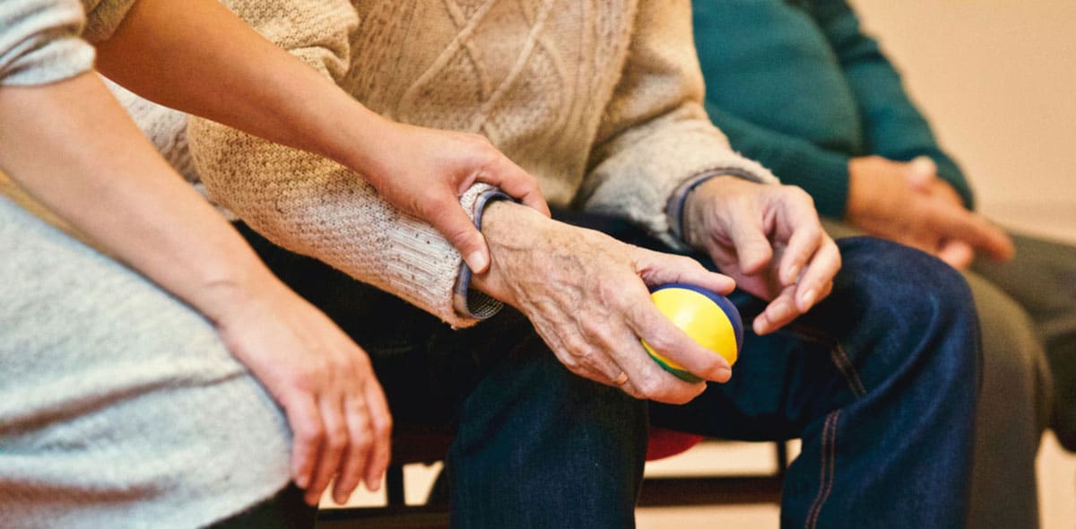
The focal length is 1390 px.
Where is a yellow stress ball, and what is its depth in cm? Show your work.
Pixel: (698, 323)
Opposite edges: (655, 288), (738, 352)
Size in pixels = √((738 − 655)² + (352 − 288)²) = 105 px
Physical size ≈ 6.4 cm
Depth = focal length × physical size ÷ size in pixels = 1390 × 6.4 ÷ 105 = 84.7 cm
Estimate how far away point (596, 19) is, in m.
1.081
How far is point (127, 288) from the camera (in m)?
0.740
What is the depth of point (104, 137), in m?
0.749
